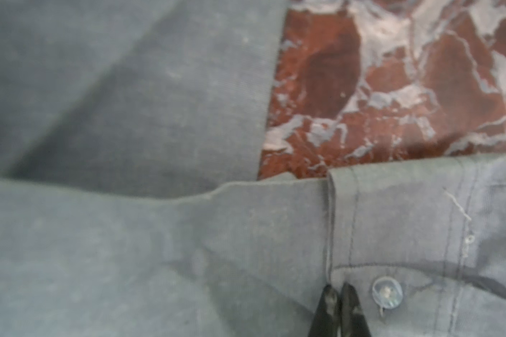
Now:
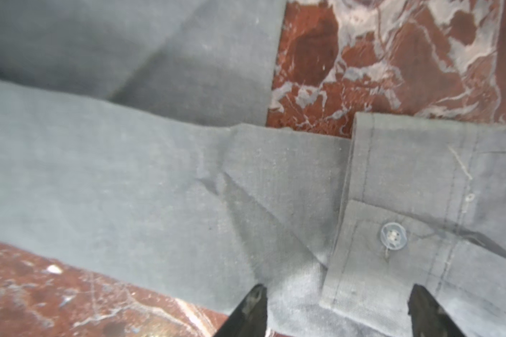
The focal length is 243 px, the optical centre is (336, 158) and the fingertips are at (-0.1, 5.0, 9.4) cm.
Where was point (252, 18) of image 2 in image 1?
[238, 35]
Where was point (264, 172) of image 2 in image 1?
[259, 238]
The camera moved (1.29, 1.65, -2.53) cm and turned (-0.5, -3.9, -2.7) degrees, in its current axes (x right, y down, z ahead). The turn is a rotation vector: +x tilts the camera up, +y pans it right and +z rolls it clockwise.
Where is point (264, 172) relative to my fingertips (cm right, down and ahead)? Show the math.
In image 1: (259, 238)
Lens distortion: small
Without the rotation = (259, 238) rotated by (0.5, 3.9, 2.7) degrees = (274, 231)
Disparity in y = 231 - 172 = 59 px
Pixels from centre = 231 - 158 = 73 px
Depth = (focal length × move down - pixels from centre × move ahead) / disparity = (243 × 1.65 - 73 × (-2.53)) / 59 = (400.95 - (-184.69)) / 59 = 585.64 / 59 = 9.9 cm
Right of the camera = (x - centre x) × depth / focal length = (264 - 336) × 9.9 / 243 = -2.9 cm
Down from the camera = (y - centre y) × depth / focal length = (172 - 158) × 9.9 / 243 = 0.6 cm
Offset = (right, down, depth) - fingertips = (-2.9, 0.6, 9.9) - (-0.1, 5.0, 9.4) = (-2.8, -4.4, 0.5) cm
Between the fingers? no
